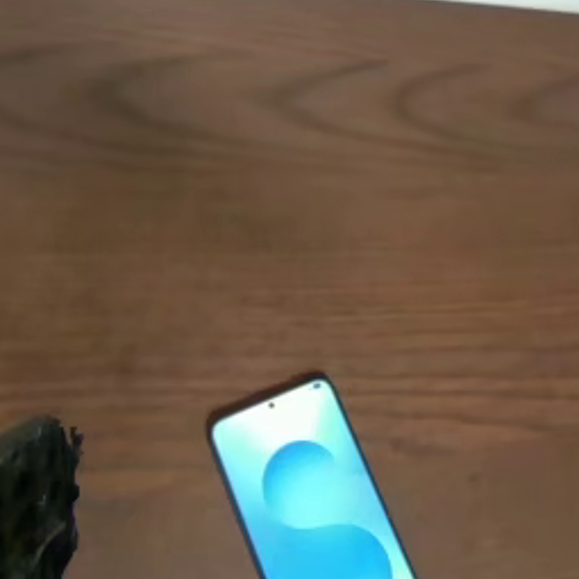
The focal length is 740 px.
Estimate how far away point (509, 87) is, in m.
0.601
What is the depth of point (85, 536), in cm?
35.8
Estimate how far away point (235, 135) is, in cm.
49.0
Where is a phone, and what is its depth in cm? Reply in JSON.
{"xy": [314, 521], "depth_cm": 39.2}
